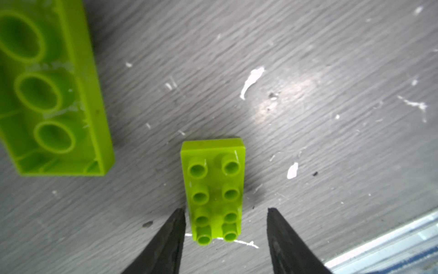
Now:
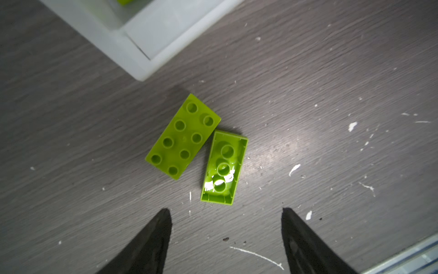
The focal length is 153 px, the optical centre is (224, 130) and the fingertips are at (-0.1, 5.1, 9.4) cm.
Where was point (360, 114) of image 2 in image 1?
out of view
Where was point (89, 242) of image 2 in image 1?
out of view
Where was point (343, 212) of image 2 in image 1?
[358, 158]
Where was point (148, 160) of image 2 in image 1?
out of view
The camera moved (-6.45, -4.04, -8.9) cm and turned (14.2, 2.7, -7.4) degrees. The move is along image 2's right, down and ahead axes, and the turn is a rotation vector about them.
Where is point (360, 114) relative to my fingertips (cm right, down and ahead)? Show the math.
Same point in image 1: out of view, so can't triangulate
Depth ≈ 16.2 cm
Right of the camera = (x - centre x) * depth / focal length = (360 - 224) * 16.2 / 153 = 14.4 cm
Down from the camera = (y - centre y) * depth / focal length = (114 - 130) * 16.2 / 153 = -1.7 cm
From the fingertips = (right, down, depth) - fingertips = (14.4, -1.7, 16.2) - (-0.1, 5.1, 9.4) = (14.5, -6.8, 6.8) cm
Between the fingers? no
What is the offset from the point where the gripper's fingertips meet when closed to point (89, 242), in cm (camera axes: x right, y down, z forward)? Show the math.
Same point in image 1: out of view, so can't triangulate
Depth ≈ 15.2 cm
Right of the camera ≈ -13.4 cm
Down from the camera ≈ 10.4 cm
From the fingertips = (right, down, depth) - fingertips = (-13.4, 10.4, 15.2) - (-0.1, 5.1, 9.4) = (-13.3, 5.3, 5.8) cm
Between the fingers? no
